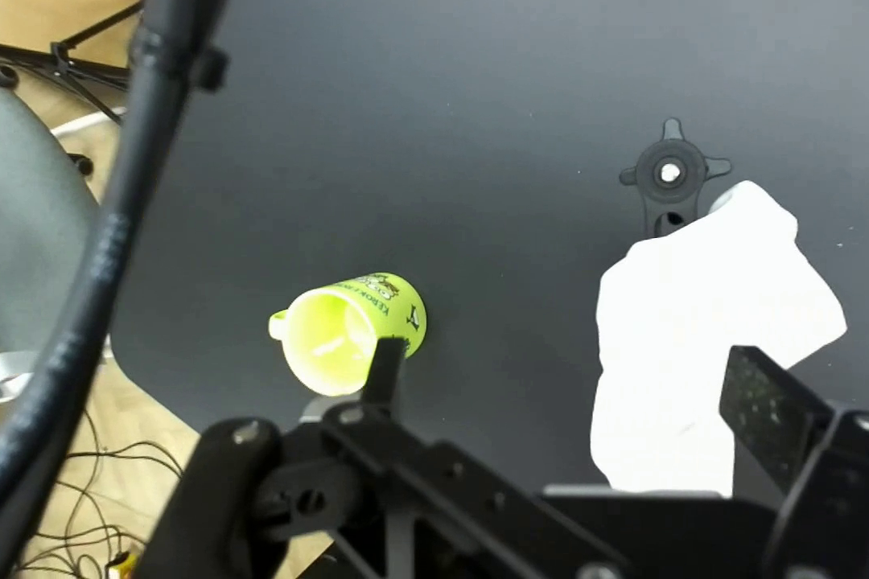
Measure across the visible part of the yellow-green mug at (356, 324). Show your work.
Physical span ≈ 12.2 cm
Endpoints: (291, 368), (412, 287)
Apparent span = sqrt((412 - 291)^2 + (368 - 287)^2) = 146 px
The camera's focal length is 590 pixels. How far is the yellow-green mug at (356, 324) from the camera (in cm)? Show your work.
Depth = focal length * physical span / apparent span = 590 * 12.2 / 146 = 49.3 cm
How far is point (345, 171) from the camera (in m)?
0.54
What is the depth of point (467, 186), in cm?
49.7
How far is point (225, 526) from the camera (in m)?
0.09
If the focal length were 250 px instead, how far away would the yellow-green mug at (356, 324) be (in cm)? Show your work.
Depth = focal length * physical span / apparent span = 250 * 12.2 / 146 = 20.9 cm
